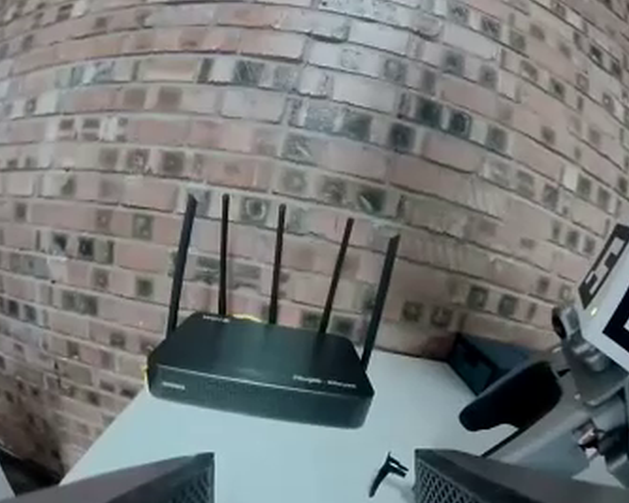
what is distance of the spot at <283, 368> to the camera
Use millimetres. 292mm
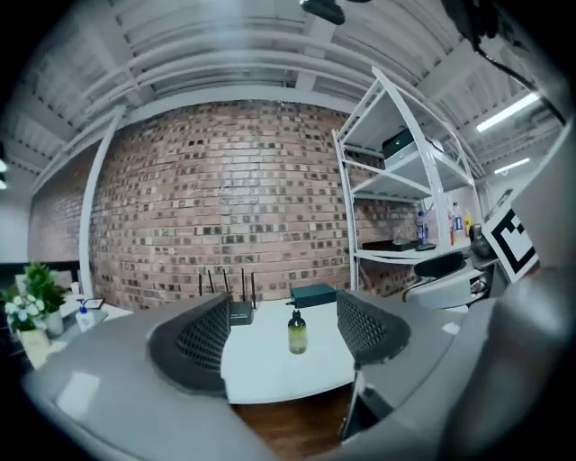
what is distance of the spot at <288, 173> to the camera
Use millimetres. 891mm
